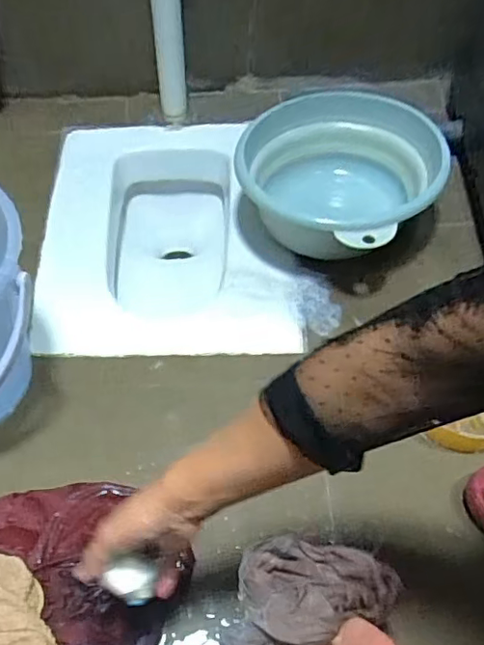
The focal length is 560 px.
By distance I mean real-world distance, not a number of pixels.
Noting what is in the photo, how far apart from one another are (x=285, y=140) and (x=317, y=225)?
0.23 metres

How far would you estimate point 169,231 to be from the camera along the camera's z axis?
1.21 metres

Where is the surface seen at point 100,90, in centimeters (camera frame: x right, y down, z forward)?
(-29.3, -42.9, 126.6)

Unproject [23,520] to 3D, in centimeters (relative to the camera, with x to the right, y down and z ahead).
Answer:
(-26.3, 23.7, 60.7)

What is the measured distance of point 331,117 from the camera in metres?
1.02

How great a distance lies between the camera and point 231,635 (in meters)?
0.39

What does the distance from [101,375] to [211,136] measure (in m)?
0.56

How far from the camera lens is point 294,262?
0.94 metres

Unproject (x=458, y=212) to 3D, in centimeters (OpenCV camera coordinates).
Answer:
(34.0, -14.9, 101.3)

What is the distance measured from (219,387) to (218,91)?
67.1cm

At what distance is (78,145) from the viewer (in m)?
1.11

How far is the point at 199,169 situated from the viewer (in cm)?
117.3

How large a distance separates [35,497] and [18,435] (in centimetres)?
11.4

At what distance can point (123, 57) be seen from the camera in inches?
49.82

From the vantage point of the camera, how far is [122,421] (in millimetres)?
733

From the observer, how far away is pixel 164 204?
1.19 metres
